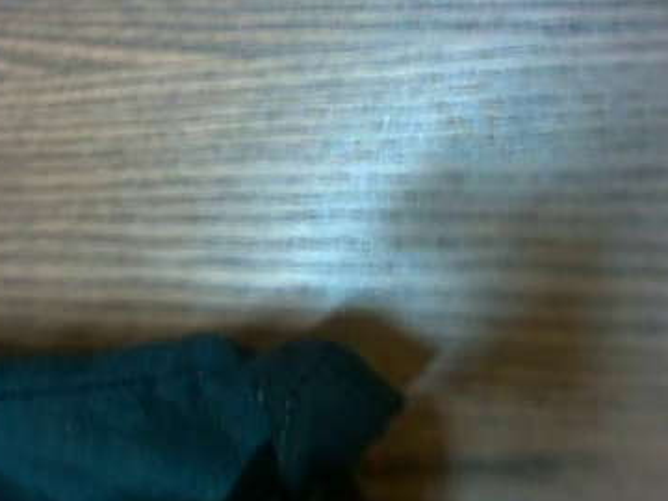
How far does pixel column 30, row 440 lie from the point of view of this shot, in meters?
0.135 m
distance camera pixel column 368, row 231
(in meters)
0.122 m
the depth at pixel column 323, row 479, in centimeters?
7.7 cm
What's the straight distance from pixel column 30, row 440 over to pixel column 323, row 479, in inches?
3.6 in
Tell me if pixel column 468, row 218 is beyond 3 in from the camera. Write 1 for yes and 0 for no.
1
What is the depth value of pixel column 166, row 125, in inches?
5.1 in
